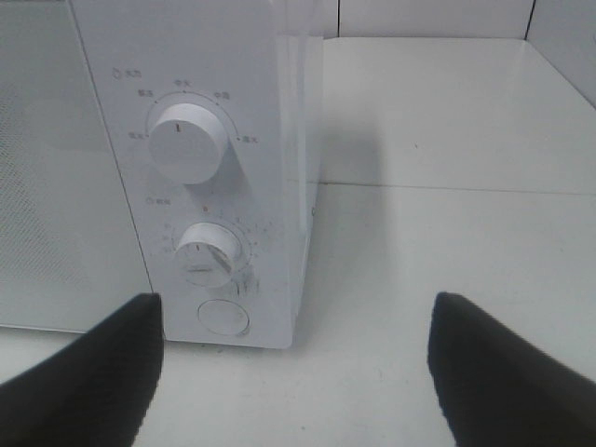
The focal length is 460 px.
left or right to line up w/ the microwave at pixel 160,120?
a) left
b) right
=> a) left
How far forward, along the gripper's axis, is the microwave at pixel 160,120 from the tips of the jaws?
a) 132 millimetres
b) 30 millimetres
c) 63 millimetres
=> a) 132 millimetres
